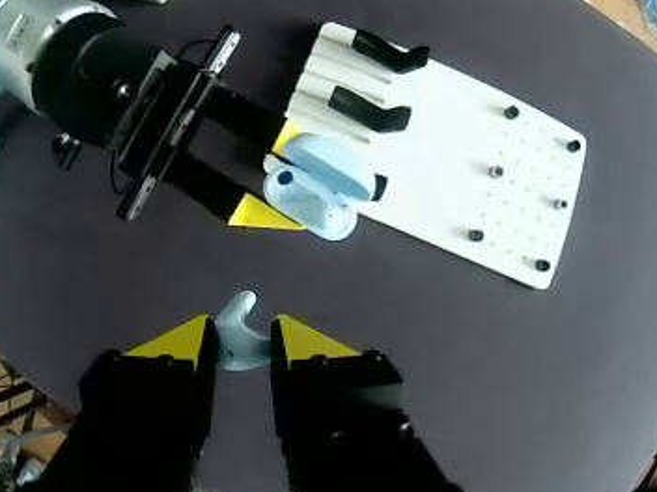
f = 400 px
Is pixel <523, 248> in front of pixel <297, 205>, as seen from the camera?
No

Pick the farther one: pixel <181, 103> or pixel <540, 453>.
Pixel <540, 453>

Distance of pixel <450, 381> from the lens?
352 mm

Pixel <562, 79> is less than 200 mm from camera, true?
No

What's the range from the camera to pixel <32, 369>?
352 mm

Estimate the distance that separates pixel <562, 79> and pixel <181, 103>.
378 mm

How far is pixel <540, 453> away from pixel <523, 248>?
242 mm

